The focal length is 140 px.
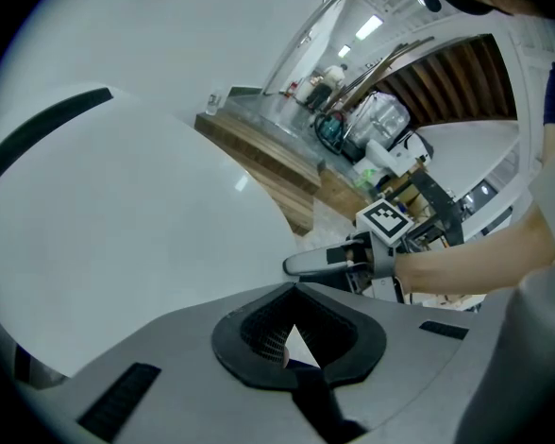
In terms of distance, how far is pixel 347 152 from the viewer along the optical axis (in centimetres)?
171.6

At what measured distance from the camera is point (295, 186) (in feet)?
3.371

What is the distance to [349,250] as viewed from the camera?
0.175 meters

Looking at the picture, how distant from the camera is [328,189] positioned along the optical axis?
1208 millimetres

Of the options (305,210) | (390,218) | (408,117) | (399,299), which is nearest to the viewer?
(399,299)

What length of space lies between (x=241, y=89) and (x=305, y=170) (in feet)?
3.192

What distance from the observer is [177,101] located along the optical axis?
0.512 metres

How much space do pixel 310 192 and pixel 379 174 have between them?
137.3cm

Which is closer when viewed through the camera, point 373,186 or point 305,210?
point 305,210

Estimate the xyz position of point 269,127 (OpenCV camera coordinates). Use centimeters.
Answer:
(-7.8, -77.9, 104.3)

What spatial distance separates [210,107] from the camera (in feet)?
2.507

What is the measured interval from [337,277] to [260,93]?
2181 millimetres

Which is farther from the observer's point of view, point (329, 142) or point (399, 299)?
point (329, 142)

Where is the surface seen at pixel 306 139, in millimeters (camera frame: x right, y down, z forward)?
(269, -802, 1242)

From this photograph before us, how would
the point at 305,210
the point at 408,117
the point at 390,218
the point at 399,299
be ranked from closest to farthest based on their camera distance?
the point at 399,299 < the point at 390,218 < the point at 305,210 < the point at 408,117

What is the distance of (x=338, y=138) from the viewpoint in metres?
1.661

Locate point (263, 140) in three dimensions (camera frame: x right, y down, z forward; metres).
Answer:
(-0.109, -0.600, 0.965)

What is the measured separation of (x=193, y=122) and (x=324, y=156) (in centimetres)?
110.5

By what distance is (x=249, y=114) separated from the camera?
3.226ft

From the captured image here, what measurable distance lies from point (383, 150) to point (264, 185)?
1.559 m

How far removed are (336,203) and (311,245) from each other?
0.600 meters

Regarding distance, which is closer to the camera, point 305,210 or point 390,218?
point 390,218

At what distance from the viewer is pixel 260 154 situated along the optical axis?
895 mm
